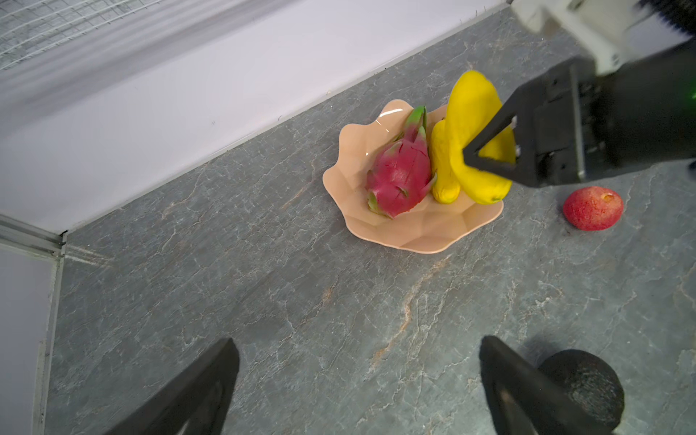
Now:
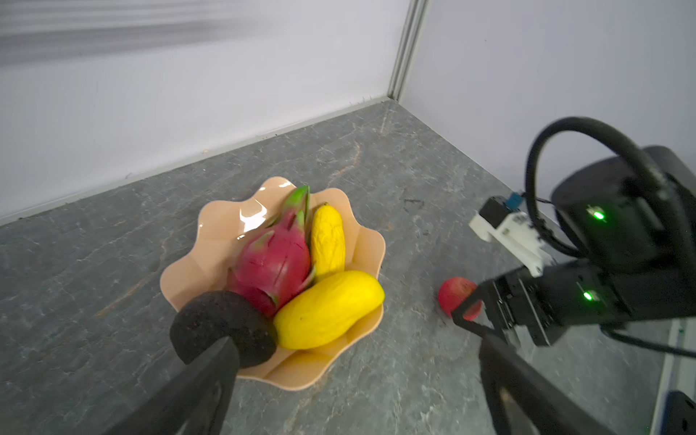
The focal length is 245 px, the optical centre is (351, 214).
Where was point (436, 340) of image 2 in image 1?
[558, 247]
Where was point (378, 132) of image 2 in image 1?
[494, 47]
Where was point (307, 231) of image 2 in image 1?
[428, 142]
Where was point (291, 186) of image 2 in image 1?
[409, 108]
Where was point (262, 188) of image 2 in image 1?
[382, 114]
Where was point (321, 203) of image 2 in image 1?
[439, 119]
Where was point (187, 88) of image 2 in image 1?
[318, 33]
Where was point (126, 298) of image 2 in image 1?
[295, 198]
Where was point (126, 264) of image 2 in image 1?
[291, 177]
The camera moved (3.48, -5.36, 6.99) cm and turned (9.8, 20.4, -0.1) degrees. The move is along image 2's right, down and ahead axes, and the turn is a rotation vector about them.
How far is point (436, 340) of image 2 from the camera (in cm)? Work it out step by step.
Same point in image 1: (558, 247)
Lens distortion: small, but non-square pixels can throw off triangulation
Depth by eye ≈ 33.0 cm
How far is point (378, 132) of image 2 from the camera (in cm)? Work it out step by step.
Same point in image 1: (494, 47)
Lens distortion: small, but non-square pixels can throw off triangulation
Depth by eye ≈ 59.2 cm
